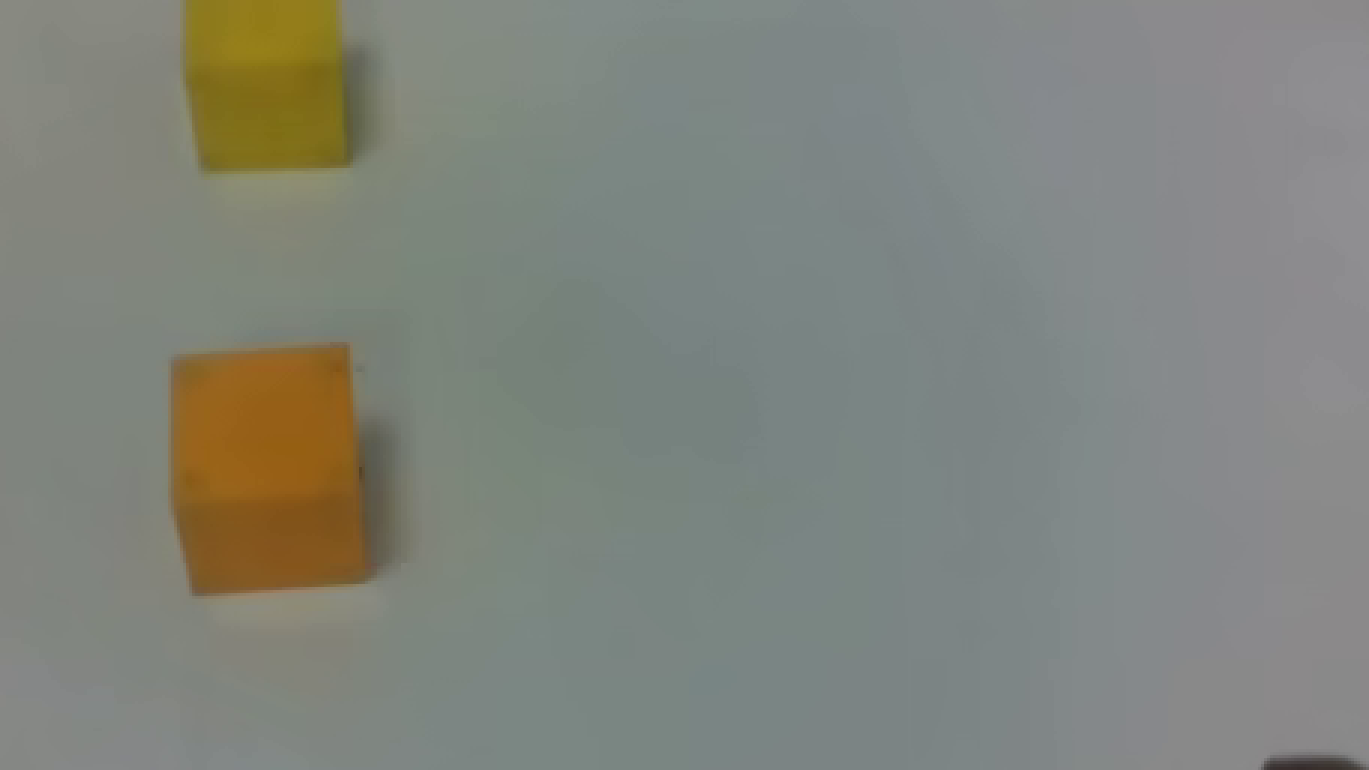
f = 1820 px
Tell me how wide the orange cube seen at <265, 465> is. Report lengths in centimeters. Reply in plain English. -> The orange cube seen at <265, 465> has a width of 3.9 cm.
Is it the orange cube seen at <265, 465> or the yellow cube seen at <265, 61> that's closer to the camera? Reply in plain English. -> Looking at the orange cube seen at <265, 465> and the yellow cube seen at <265, 61>, what sits nearer the lens is the orange cube.
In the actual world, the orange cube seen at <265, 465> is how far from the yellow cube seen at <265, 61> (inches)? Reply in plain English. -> As the crow flies, the orange cube seen at <265, 465> to the yellow cube seen at <265, 61> is 5.0 in.
